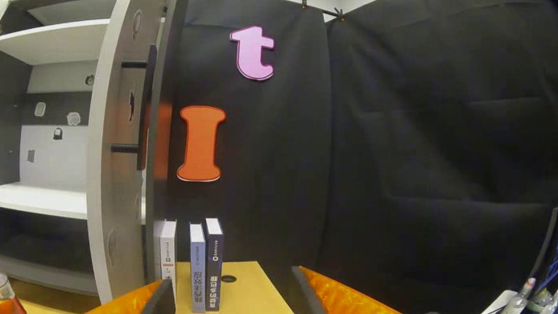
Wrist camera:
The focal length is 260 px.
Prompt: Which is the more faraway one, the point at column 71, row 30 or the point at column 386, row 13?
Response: The point at column 386, row 13.

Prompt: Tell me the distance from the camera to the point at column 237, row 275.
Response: 34.6 inches.

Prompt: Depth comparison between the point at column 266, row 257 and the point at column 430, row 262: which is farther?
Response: The point at column 266, row 257.

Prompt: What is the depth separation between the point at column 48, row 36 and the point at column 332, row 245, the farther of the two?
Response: 29.2 inches.

